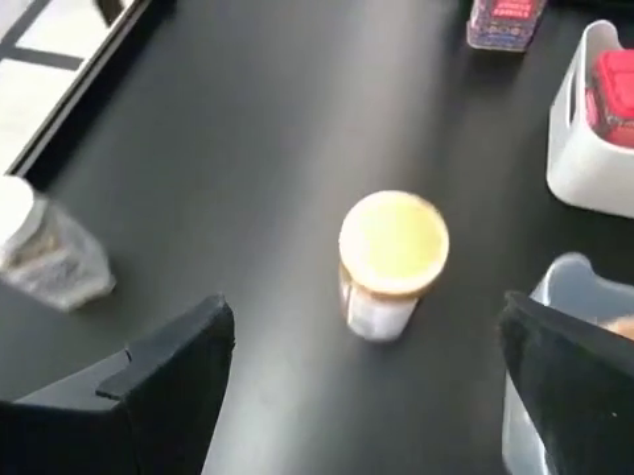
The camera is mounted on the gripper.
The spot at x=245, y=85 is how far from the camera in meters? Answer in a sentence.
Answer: As far as I can tell, the spot at x=245, y=85 is 0.44 meters from the camera.
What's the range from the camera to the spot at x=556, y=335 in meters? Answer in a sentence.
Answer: The photo places the spot at x=556, y=335 at a depth of 0.08 meters.
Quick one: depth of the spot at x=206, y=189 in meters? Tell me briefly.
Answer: The spot at x=206, y=189 is at a depth of 0.38 meters.
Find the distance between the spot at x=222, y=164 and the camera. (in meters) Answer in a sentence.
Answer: From the viewpoint of this photo, the spot at x=222, y=164 is 0.40 meters away.
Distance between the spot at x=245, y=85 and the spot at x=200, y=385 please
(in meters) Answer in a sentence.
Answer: Between the spot at x=245, y=85 and the spot at x=200, y=385, the distance is 0.41 meters.
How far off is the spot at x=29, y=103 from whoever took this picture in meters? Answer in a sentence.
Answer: The camera sees the spot at x=29, y=103 at a depth of 1.68 meters.
